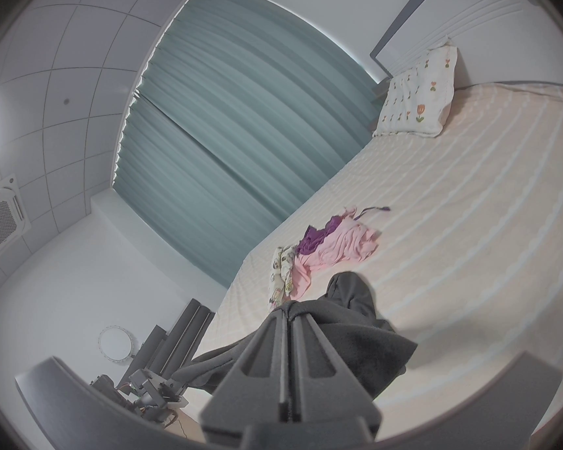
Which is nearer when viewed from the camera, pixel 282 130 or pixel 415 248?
pixel 415 248

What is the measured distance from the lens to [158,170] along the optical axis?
187.1 centimetres

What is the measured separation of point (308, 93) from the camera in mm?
1253

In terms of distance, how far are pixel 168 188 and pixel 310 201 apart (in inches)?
73.71

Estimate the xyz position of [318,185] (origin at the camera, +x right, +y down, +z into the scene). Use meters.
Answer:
(0.371, -0.389, 1.642)

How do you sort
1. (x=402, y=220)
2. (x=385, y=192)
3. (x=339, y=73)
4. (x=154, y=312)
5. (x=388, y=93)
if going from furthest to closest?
(x=154, y=312) → (x=339, y=73) → (x=388, y=93) → (x=385, y=192) → (x=402, y=220)

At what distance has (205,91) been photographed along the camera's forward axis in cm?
135.0

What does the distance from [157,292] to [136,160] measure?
1.93 meters

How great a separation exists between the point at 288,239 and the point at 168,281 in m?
2.23

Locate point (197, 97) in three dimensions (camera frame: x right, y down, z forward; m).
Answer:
(-0.867, -1.309, 1.385)

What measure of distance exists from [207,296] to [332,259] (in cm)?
257.5

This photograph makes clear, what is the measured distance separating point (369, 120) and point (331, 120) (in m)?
0.35

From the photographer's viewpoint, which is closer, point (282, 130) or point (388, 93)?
point (388, 93)

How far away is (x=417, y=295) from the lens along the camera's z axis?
0.796ft

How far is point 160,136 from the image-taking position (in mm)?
1643

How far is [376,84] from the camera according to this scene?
109.5 centimetres

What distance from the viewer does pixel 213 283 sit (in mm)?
2646

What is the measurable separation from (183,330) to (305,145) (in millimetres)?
2738

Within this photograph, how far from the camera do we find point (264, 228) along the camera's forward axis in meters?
1.99

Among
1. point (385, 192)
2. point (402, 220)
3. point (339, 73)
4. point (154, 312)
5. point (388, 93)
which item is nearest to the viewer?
point (402, 220)

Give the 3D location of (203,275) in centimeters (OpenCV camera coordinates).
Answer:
(-128.8, 83.5, 261.7)

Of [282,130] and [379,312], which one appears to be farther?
[282,130]

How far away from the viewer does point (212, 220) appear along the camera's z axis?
2080 mm
